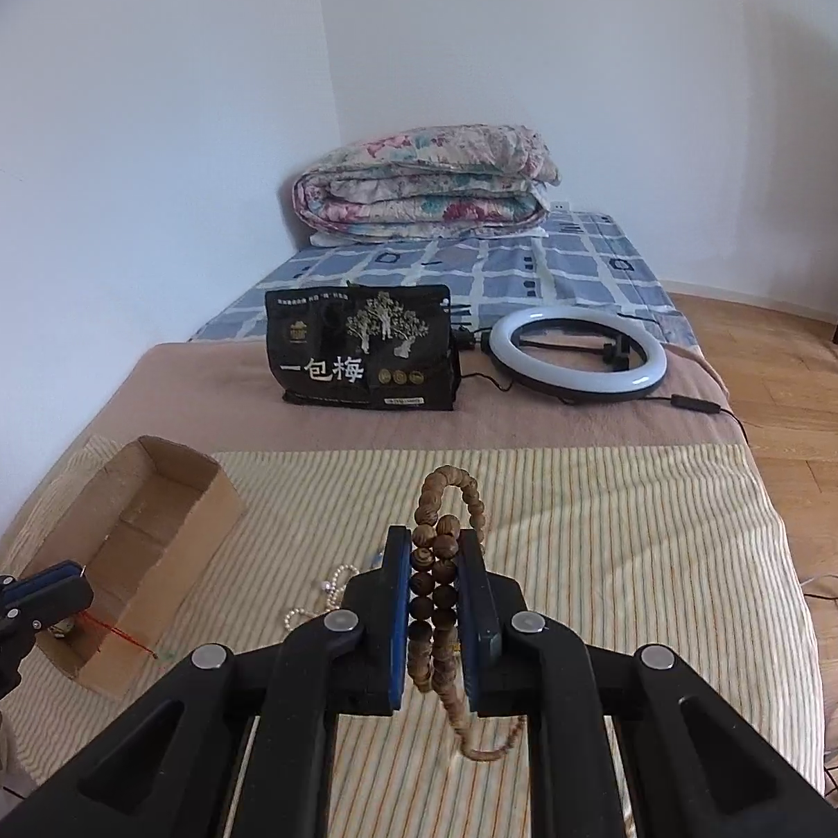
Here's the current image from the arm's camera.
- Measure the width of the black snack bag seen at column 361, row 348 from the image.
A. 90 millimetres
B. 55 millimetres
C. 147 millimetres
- C.
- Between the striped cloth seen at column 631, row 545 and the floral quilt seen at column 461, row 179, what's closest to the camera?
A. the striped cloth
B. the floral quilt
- A.
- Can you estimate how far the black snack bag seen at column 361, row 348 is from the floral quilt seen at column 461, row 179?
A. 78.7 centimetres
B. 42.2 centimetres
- A.
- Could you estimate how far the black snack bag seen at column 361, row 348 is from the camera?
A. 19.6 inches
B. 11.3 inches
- A.
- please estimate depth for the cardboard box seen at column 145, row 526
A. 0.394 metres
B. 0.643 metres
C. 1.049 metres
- A.
